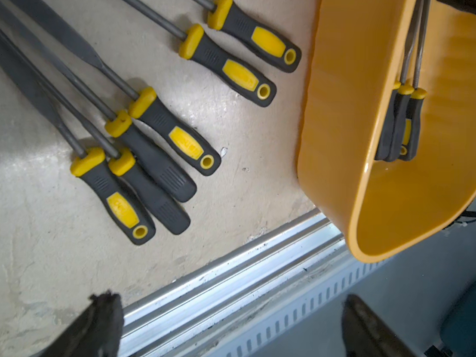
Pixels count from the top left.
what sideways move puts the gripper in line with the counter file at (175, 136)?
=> Left 3.0 cm
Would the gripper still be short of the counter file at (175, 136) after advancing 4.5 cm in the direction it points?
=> Yes
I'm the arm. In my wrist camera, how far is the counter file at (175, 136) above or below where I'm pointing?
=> Up 2.5 cm
